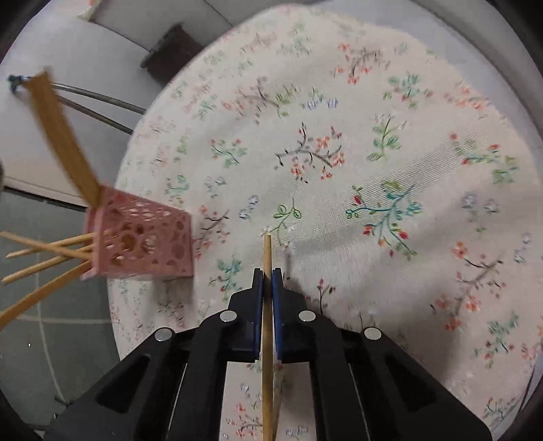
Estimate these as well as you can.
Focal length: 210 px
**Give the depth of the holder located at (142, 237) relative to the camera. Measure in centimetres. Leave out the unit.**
15.5

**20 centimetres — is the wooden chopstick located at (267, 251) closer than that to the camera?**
Yes.

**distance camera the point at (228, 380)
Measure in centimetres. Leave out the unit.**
15.3

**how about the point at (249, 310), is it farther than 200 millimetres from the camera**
No.

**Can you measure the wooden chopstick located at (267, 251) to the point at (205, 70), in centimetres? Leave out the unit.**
30.5

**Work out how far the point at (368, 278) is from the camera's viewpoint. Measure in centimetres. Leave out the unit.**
11.3

